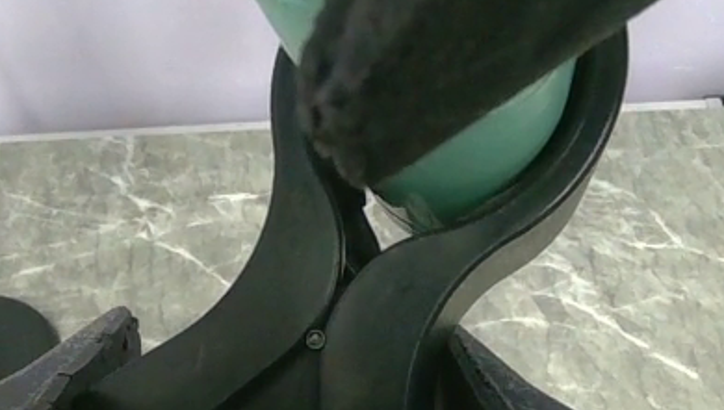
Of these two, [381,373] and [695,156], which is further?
[695,156]

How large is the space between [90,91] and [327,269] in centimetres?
53.3

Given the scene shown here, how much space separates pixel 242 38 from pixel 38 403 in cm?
47.2

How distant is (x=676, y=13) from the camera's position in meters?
0.531

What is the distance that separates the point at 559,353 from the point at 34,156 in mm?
380

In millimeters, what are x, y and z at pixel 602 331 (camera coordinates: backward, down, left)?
(-450, 71, -133)

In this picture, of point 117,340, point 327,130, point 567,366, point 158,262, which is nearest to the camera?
point 327,130

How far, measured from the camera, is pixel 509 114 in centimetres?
9.0

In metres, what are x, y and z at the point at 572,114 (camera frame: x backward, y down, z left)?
(-0.101, -0.011, -0.026)

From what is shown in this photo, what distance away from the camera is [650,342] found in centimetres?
44.4

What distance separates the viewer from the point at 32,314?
18.57 inches

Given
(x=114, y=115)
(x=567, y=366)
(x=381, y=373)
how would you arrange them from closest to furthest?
1. (x=381, y=373)
2. (x=567, y=366)
3. (x=114, y=115)

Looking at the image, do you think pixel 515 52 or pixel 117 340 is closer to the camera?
pixel 515 52

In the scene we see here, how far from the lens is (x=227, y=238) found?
0.506 meters

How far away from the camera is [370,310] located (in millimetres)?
99

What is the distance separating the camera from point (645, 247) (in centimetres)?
48.0

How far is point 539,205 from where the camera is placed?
0.324 ft

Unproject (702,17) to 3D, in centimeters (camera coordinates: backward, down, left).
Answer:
(-53.6, -12.1, -22.1)

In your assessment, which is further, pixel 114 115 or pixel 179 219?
pixel 114 115

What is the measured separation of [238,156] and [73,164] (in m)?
0.118

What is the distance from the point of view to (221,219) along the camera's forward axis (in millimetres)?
516

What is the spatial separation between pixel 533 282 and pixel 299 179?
1.266ft

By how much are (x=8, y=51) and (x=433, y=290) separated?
540 millimetres
